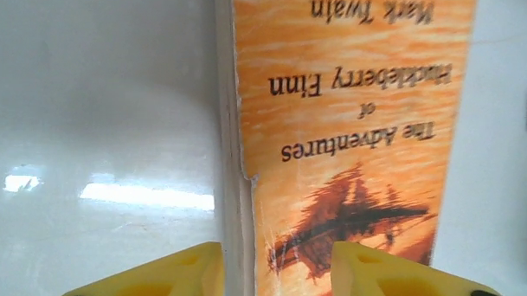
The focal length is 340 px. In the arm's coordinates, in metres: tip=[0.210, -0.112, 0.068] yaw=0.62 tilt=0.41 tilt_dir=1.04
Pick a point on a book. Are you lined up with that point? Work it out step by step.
Book: at (343, 41)
Going straight down, the gripper lands at: (251, 216)
Error right in the image ≈ 0.036 m
Error up in the image ≈ 0.057 m
Image right, in the arm's axes = (cos(yaw), sin(yaw)) = (cos(0.62), sin(0.62)) = (0.814, 0.581)
Image up, in the arm's axes = (-sin(yaw), cos(yaw)) = (-0.581, 0.814)
Move = error right × image right + error up × image up = 0.036 × (0.814, 0.581) + 0.057 × (-0.581, 0.814) = (-0.004, 0.067) m
Target = tip + move = (0.210, -0.112) + (-0.004, 0.067) = (0.206, -0.045) m
Distance to move = √((-0.004)² + 0.067²) = 0.067 m
Lined up (within 0.02 m)? 0.067 ≥ 0.02, so no
